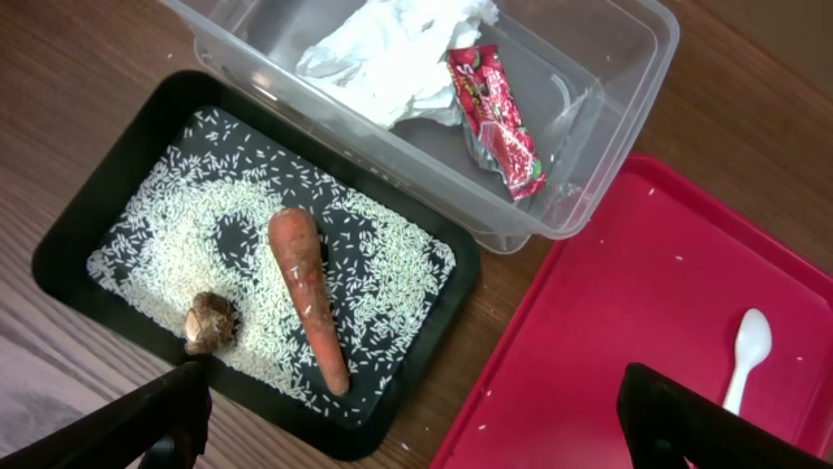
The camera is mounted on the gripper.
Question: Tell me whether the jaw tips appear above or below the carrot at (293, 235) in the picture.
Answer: below

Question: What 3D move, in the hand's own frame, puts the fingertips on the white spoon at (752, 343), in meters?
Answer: right by 0.298 m, then down by 0.177 m, then forward by 0.221 m

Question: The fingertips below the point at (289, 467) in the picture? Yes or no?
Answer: no

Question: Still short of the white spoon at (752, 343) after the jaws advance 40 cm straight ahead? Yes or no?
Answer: no

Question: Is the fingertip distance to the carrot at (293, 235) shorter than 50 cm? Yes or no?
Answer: yes

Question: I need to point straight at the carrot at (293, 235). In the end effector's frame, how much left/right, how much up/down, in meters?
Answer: left by 0.089 m, then down by 0.062 m

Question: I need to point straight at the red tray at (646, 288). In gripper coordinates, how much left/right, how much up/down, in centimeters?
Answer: right by 20.3 cm, then down by 13.3 cm

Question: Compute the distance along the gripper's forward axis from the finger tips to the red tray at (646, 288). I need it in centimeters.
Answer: 24.3 cm

